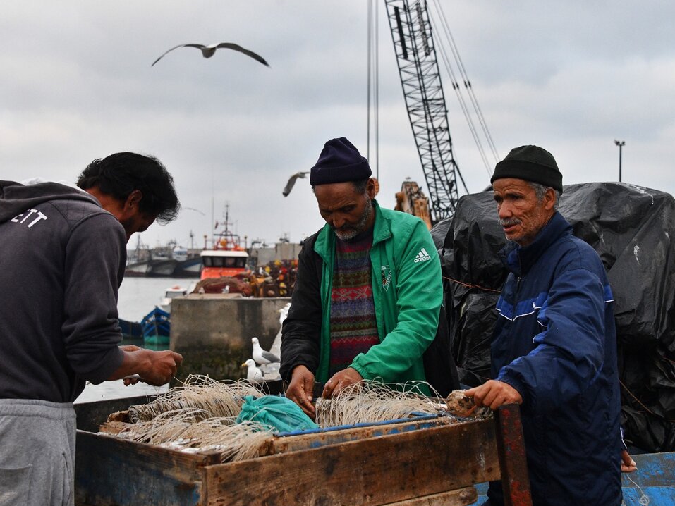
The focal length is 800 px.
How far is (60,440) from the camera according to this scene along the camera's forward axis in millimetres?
2245

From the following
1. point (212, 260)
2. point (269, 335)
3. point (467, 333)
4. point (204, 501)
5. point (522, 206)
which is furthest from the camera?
point (212, 260)

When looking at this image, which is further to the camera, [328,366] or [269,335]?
[269,335]

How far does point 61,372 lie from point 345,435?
0.84 metres

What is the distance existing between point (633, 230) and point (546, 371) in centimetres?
292

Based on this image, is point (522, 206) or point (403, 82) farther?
point (403, 82)

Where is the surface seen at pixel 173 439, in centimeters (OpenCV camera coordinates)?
(-51, 58, 245)

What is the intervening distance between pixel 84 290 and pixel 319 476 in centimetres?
83

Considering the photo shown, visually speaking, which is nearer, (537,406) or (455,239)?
(537,406)

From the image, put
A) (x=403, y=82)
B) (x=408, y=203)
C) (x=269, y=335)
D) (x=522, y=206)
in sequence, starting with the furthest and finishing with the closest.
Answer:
(x=403, y=82) → (x=269, y=335) → (x=408, y=203) → (x=522, y=206)

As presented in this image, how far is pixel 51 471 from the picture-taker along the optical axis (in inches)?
86.5

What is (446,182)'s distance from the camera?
50434mm

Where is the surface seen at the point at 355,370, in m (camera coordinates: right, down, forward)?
(0.07, 0.46, 3.11)

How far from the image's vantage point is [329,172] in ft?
11.1

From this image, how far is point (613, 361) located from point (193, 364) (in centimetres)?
1571

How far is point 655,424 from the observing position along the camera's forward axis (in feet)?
15.7

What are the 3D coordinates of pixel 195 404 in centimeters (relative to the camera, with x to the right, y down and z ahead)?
(-52, 56, 293)

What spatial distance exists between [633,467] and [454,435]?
1.04 metres

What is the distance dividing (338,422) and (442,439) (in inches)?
20.9

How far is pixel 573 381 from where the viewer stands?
96.4 inches

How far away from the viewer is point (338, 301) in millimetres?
3562

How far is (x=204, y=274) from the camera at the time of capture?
34194 mm

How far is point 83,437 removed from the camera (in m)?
2.43
